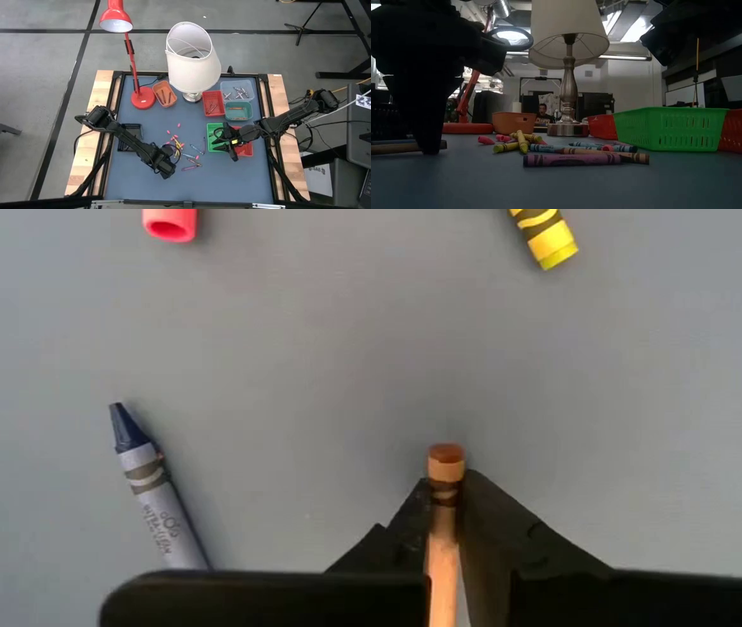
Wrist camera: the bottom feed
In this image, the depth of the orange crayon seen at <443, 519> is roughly 0.09 m.
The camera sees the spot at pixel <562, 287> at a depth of 0.09 m.
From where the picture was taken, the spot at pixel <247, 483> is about 0.11 m away.
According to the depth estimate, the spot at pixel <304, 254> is 0.09 m from the camera.
